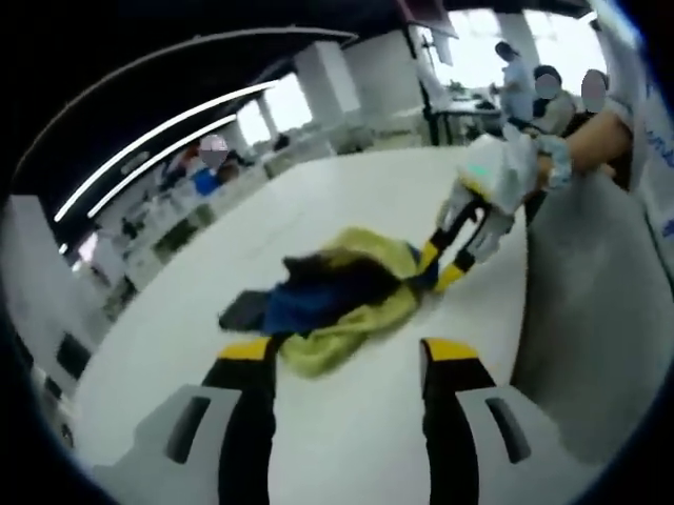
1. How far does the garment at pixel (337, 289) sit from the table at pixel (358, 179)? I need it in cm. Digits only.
53.6
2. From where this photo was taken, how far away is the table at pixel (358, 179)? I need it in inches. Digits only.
28.9
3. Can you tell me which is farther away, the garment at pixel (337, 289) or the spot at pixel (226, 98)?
spot at pixel (226, 98)
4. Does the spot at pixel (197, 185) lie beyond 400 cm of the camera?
No.
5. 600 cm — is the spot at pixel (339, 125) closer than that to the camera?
Yes.
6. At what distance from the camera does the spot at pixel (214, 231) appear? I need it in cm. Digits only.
85.1
